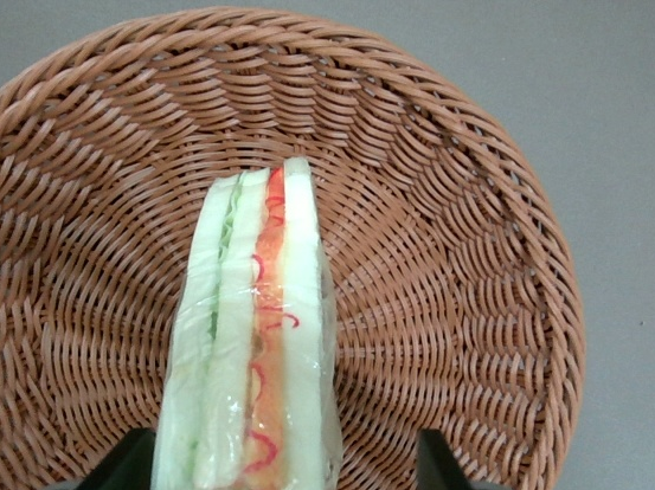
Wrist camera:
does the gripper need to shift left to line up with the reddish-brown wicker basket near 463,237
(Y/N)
N.
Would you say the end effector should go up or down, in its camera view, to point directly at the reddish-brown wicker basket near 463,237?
Up.
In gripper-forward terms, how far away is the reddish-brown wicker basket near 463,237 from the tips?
7.2 cm.
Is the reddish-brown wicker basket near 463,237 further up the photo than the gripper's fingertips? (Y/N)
Y.
